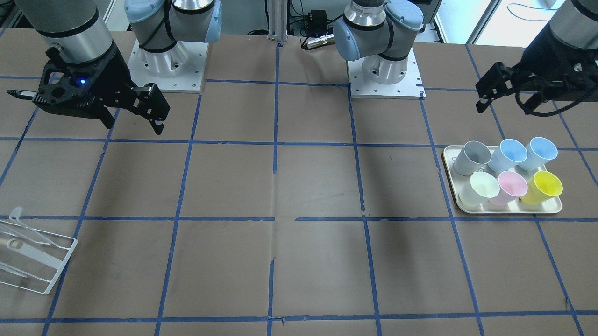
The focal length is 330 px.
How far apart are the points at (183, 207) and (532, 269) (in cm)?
91.0
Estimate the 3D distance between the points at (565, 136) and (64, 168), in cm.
150.8
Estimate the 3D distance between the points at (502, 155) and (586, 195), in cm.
28.6
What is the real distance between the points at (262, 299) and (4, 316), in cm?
55.8
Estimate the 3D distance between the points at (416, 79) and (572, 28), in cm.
69.3
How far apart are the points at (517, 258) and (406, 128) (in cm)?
46.4
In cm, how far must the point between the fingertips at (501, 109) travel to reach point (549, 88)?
8.2
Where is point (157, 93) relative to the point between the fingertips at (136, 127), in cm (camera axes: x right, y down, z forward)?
7.2, -4.4, -7.5
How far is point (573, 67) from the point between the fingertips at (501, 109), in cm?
14.4
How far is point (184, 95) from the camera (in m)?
1.046
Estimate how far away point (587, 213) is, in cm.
90.3
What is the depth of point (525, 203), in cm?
89.6
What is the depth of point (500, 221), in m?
0.878
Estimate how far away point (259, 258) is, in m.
0.802
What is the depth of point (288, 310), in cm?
74.2
